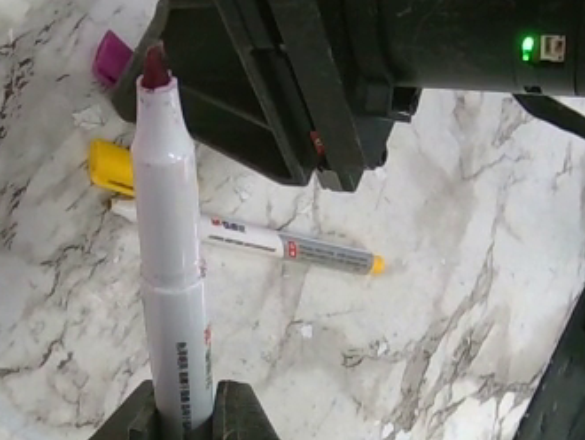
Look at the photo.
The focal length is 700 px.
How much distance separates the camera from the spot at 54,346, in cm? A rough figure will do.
Approximately 22cm.

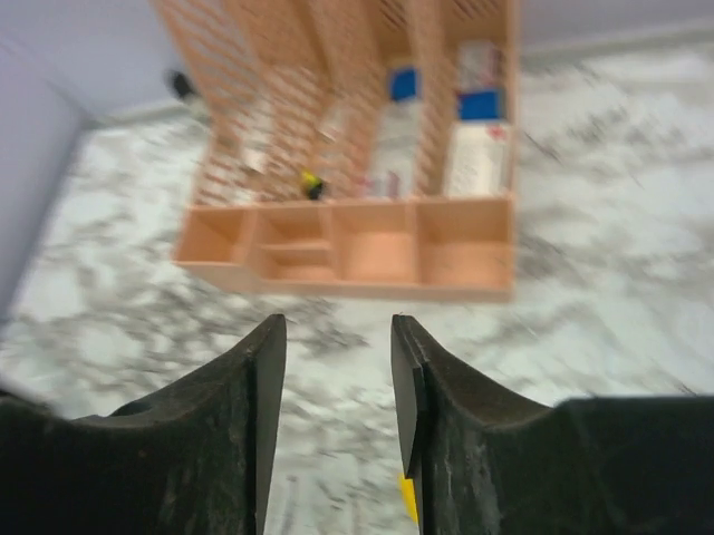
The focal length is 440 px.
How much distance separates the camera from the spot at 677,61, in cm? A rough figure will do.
Approximately 41cm.

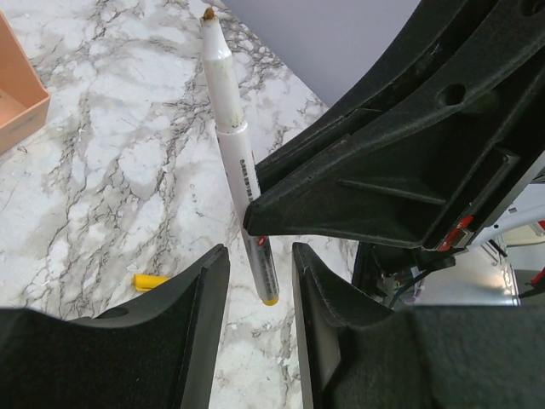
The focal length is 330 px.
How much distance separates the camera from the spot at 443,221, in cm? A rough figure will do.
Approximately 14cm.

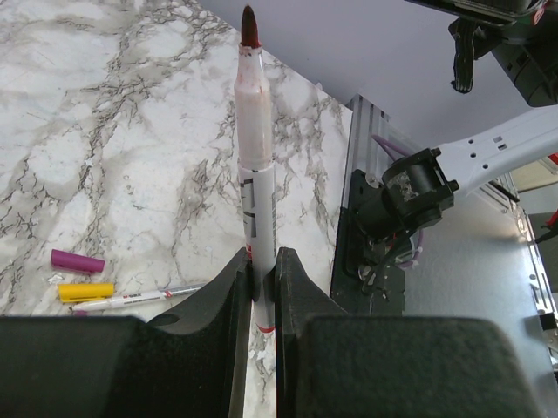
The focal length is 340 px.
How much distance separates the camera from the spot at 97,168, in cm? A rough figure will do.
Approximately 34cm.

